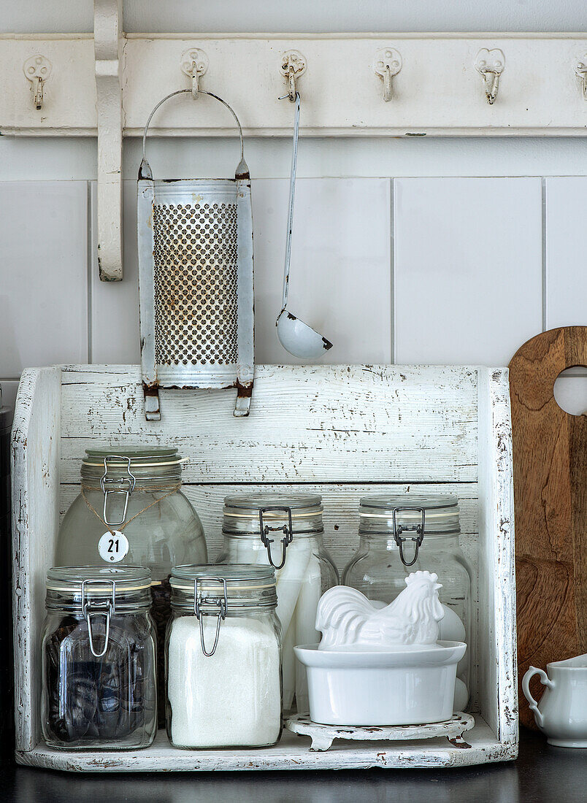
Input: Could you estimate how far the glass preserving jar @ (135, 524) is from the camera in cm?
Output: 133 centimetres
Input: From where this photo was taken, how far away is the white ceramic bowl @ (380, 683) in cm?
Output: 122 centimetres
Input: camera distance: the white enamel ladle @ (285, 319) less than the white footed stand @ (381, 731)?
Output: nope
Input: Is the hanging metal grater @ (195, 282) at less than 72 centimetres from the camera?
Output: nope
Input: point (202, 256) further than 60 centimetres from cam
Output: yep
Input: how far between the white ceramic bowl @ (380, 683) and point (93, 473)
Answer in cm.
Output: 35 centimetres
